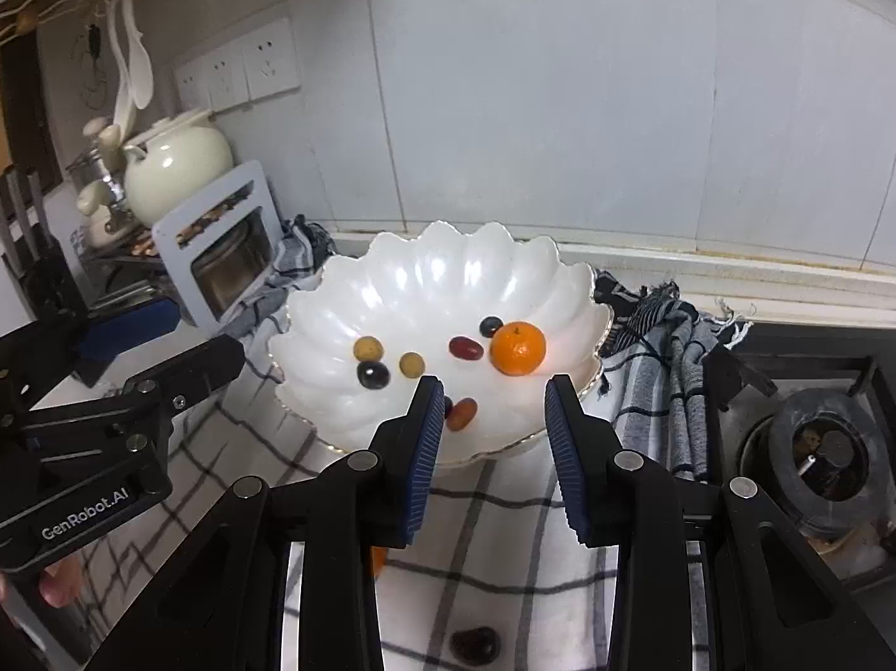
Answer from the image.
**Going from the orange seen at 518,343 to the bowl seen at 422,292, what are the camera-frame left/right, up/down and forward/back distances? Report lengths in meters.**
0.095 to the left; 0.039 up; 0.094 forward

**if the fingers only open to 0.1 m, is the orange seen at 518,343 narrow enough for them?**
Yes

